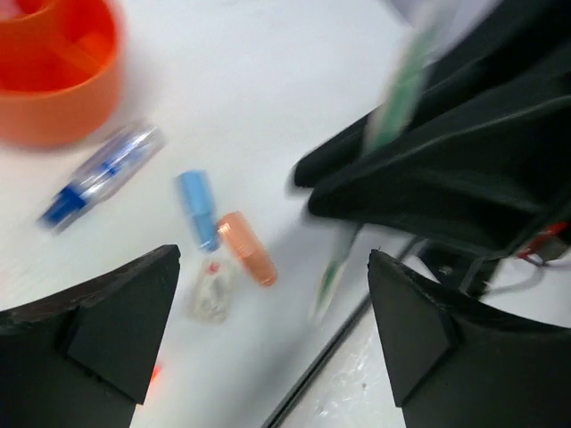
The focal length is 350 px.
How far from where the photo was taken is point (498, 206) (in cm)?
12.8

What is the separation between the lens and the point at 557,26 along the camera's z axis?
0.110m

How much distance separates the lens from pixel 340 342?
37.8 centimetres

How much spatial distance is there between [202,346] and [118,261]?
10.9 centimetres

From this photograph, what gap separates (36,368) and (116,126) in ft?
1.110

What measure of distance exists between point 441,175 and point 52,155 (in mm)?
343

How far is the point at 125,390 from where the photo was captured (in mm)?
102

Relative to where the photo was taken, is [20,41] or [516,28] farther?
[20,41]

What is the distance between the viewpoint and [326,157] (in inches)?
4.77

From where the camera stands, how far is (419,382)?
0.091m

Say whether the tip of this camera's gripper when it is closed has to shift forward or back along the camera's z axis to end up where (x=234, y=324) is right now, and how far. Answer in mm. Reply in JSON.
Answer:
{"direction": "forward", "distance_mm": 189}

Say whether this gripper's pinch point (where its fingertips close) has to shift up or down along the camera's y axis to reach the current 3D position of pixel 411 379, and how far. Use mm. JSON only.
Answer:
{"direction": "down", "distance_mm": 28}

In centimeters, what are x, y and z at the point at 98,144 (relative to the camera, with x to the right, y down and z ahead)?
(-18.4, -7.2, 34.3)

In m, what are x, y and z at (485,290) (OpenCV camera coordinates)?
(0.282, 0.102, 0.489)

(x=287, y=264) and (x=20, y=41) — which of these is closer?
(x=20, y=41)

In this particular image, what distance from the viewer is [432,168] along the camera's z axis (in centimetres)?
11.0

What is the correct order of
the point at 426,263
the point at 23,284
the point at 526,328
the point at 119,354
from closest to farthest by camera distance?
1. the point at 526,328
2. the point at 119,354
3. the point at 23,284
4. the point at 426,263

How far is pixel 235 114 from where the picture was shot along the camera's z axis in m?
0.418

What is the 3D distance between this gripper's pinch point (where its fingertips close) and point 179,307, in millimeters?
208

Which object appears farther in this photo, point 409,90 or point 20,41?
point 20,41

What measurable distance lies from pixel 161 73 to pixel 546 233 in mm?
397

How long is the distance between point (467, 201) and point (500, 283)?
0.470 m

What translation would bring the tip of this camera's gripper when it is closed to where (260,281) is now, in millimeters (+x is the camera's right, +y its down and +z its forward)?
(-19, 48, 208)

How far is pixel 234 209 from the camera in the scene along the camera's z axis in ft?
1.239

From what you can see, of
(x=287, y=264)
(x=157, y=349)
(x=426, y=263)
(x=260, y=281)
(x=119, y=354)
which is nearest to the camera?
(x=119, y=354)

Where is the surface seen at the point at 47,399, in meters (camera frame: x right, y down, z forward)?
(-0.049, 0.037, 0.071)

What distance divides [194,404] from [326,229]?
22.6 centimetres
